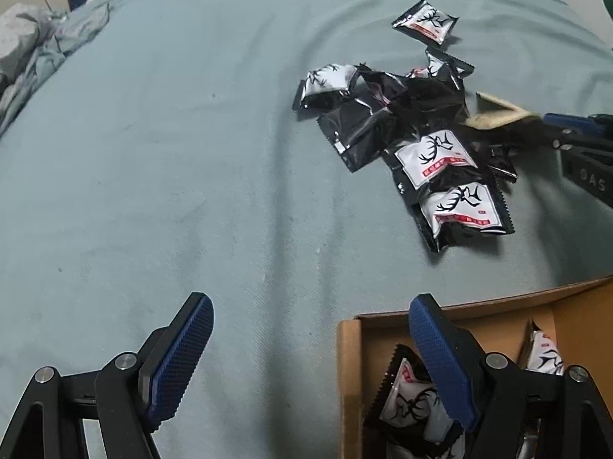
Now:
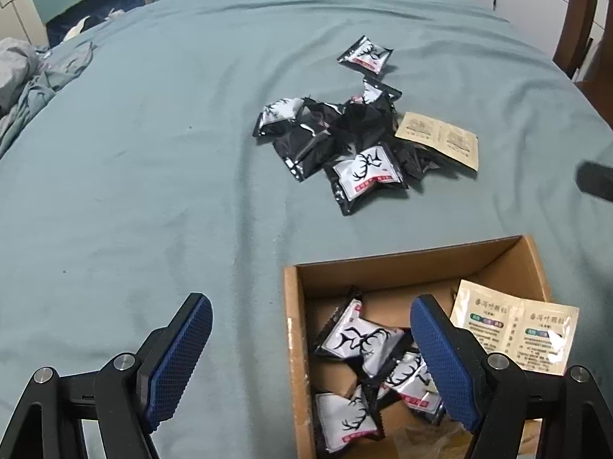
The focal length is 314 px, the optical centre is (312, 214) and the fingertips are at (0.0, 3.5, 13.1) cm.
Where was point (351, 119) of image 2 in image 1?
[412, 96]
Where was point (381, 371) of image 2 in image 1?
[447, 439]
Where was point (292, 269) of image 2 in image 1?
[354, 323]
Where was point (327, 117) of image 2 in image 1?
[388, 90]
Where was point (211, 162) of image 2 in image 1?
[236, 138]
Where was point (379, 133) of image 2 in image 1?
[449, 115]
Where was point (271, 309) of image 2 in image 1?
[309, 342]
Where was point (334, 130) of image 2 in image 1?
[397, 108]
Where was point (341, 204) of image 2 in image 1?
[405, 196]
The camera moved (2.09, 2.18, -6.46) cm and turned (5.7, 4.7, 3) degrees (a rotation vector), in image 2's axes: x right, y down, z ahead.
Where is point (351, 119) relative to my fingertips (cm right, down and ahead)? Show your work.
In image 1: (412, 96)
Lens distortion: too large to triangulate
Estimated depth: about 30.9 cm
Right of the camera: about 3.9 cm
Down from the camera: about -9.7 cm
From the fingertips = (right, down, depth) - fingertips = (3.9, -9.7, 30.9) - (0.0, 3.5, 13.1) = (3.9, -13.2, 17.8) cm
Would the fingertips close on that exact spot? no
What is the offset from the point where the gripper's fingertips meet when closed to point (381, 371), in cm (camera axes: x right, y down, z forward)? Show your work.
In image 1: (447, 439)
Lens distortion: too large to triangulate
Estimated depth: about 19.6 cm
Right of the camera: about 4.8 cm
Down from the camera: about 11.0 cm
From the fingertips = (right, down, depth) - fingertips = (4.8, 11.0, 19.6) - (0.0, 3.5, 13.1) = (4.8, 7.5, 6.5) cm
Would the fingertips close on that exact spot? no
